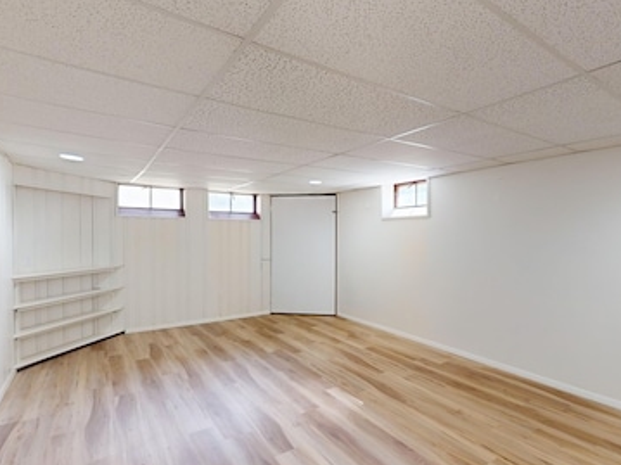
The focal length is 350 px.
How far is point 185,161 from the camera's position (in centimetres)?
373

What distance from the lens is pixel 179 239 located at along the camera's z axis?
19.1 feet

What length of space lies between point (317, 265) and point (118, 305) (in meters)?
2.97

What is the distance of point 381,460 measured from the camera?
2107 millimetres

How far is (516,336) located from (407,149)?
2231mm

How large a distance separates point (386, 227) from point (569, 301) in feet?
8.54

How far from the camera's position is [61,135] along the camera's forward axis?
9.45 ft

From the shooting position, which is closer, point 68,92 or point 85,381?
point 68,92

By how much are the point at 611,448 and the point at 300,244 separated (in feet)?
16.2

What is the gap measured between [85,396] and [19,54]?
9.41ft

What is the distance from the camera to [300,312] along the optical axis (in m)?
6.28

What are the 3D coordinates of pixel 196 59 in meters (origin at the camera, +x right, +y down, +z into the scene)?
(-0.45, -0.72, 1.57)

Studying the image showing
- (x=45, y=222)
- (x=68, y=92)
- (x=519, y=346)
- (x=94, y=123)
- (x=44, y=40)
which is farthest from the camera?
(x=45, y=222)

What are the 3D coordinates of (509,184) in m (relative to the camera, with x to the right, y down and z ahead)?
(2.11, -0.50, 3.34)

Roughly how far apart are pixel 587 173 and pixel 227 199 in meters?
5.21

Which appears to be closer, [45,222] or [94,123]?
[94,123]

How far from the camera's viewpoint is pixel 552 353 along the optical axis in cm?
294

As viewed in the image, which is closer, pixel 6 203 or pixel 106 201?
pixel 6 203

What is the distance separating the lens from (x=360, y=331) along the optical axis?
5.06 m

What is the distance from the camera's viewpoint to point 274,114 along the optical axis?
7.21ft

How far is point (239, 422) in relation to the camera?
272 cm

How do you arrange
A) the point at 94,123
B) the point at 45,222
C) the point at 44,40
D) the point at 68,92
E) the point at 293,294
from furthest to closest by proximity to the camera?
the point at 293,294, the point at 45,222, the point at 94,123, the point at 68,92, the point at 44,40

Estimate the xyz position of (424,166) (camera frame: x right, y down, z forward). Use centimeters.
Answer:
(129, -71, 364)
